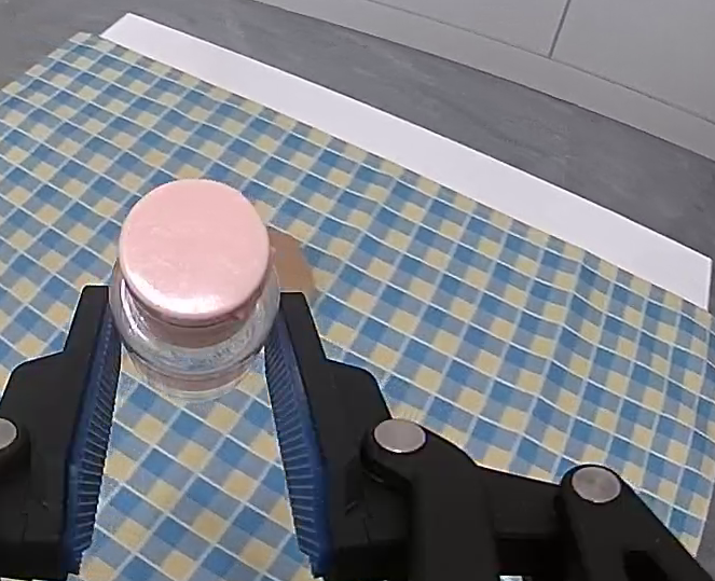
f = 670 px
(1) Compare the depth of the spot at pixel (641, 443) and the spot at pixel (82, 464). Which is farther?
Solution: spot at pixel (641, 443)
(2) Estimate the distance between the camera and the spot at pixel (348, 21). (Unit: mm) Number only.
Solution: 1271
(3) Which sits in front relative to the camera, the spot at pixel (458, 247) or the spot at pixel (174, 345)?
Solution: spot at pixel (174, 345)
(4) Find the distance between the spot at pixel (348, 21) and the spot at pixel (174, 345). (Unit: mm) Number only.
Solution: 1295
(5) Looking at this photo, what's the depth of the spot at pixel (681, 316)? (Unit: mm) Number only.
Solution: 446
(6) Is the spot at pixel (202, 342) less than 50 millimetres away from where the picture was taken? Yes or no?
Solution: No
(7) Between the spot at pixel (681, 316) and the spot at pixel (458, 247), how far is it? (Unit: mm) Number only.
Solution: 178
